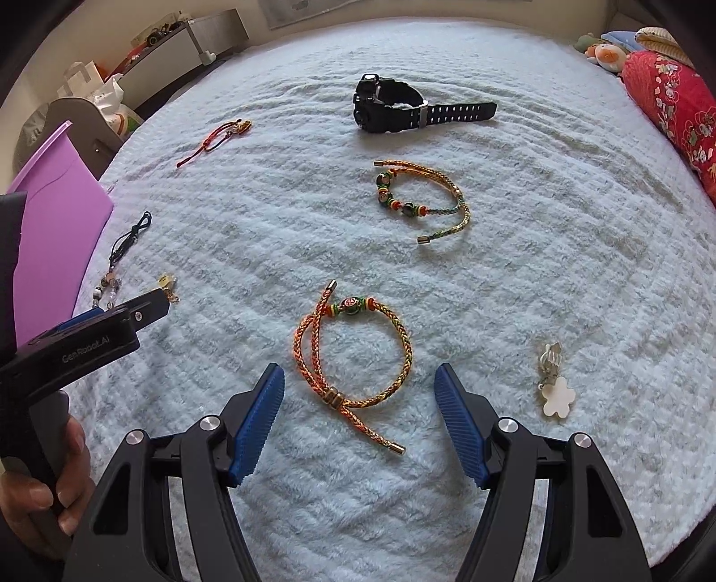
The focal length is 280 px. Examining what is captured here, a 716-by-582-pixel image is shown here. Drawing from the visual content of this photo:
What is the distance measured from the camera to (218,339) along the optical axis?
14.5cm

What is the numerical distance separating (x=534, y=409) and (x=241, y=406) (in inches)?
4.82

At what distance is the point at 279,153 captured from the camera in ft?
0.702

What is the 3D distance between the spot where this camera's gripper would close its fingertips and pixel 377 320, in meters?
0.031

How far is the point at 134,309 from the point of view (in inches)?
4.63

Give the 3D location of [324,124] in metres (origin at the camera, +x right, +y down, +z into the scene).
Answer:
(-0.034, -0.176, 0.225)

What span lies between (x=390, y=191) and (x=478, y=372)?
12.2 centimetres

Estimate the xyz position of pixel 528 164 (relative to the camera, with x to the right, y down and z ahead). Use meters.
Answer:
(0.129, -0.107, 0.161)

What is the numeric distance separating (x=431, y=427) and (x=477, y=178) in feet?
0.516

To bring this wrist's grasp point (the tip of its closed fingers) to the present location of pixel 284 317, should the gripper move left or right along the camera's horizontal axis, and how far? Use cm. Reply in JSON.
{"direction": "left", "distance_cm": 4.1}

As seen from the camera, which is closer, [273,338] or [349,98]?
[273,338]

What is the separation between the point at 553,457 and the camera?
0.060m

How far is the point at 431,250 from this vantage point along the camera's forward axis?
14.4cm

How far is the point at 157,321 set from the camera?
16.1 cm

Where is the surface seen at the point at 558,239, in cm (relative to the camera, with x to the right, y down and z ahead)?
(12.2, -4.0, 13.3)

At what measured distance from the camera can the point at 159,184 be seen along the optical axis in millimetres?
260

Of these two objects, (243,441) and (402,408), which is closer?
(243,441)

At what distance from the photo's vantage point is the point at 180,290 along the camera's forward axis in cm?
16.9

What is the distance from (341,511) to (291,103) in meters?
0.393

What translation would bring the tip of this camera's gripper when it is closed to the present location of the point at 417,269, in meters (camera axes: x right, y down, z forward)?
(0.029, -0.055, 0.012)

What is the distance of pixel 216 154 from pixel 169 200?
0.076 m

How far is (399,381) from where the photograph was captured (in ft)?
0.375

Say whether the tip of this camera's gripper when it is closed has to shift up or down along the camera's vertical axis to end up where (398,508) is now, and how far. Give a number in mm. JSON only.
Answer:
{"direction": "down", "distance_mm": 51}

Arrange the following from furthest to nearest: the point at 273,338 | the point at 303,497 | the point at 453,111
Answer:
the point at 453,111 → the point at 273,338 → the point at 303,497

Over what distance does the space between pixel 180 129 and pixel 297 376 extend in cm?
52.7

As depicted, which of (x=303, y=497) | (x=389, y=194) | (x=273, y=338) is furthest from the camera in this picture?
(x=389, y=194)

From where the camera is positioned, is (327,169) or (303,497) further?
(327,169)
